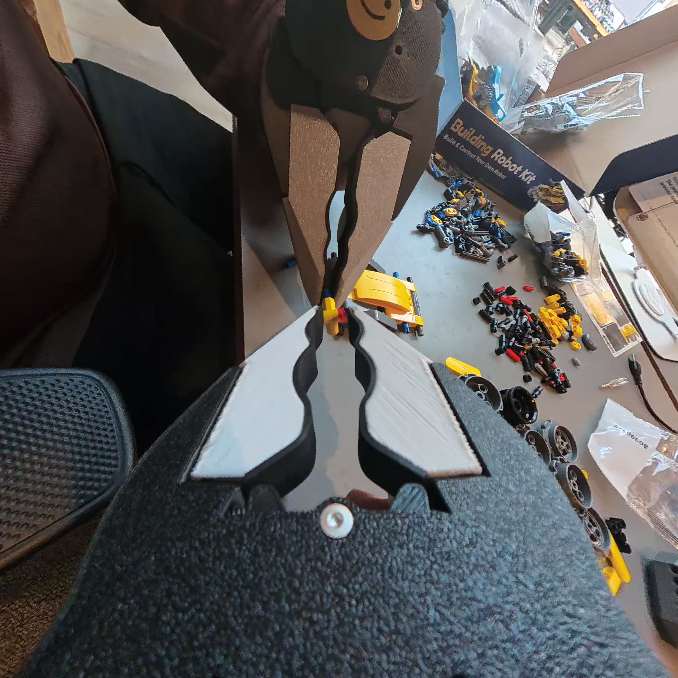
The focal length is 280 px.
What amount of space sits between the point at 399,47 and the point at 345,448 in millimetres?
209

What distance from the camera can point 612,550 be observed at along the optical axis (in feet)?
0.739

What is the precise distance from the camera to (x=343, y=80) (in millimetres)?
132

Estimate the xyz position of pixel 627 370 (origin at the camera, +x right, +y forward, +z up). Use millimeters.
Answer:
(384, 379, -42)

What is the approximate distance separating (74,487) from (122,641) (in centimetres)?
11.6

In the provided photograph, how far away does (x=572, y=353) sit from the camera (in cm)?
33.3

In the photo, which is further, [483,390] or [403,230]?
[403,230]

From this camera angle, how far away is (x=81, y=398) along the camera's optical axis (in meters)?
0.134

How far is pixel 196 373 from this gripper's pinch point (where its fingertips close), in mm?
161

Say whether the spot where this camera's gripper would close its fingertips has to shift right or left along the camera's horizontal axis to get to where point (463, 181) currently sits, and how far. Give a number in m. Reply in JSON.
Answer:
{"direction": "right", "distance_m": 0.157}

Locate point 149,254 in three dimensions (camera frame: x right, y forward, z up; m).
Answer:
(-0.176, 0.265, 0.079)

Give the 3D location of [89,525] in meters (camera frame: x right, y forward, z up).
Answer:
(-0.427, 0.488, -0.321)

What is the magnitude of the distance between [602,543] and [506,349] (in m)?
0.158

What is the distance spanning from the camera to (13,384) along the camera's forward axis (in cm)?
12.2

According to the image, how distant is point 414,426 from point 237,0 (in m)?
0.268

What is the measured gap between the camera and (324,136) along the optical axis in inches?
5.49

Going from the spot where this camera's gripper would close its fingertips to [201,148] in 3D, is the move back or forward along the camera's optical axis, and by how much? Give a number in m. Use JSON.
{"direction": "forward", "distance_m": 0.205}

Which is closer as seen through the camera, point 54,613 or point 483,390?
point 483,390

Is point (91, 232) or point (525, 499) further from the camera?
point (91, 232)

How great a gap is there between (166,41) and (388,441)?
6.106 ft

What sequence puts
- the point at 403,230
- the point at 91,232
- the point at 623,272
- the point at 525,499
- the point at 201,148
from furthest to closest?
the point at 623,272
the point at 201,148
the point at 403,230
the point at 91,232
the point at 525,499

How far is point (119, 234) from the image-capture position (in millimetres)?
255

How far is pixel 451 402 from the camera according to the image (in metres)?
0.082

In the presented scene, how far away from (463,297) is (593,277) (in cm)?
18.0

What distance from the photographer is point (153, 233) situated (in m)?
0.276

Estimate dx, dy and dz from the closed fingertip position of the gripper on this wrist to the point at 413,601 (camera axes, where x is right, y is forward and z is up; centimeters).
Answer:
(1.2, -11.0, -5.3)

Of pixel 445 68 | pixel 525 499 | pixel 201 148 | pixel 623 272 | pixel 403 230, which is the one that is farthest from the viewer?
pixel 623 272
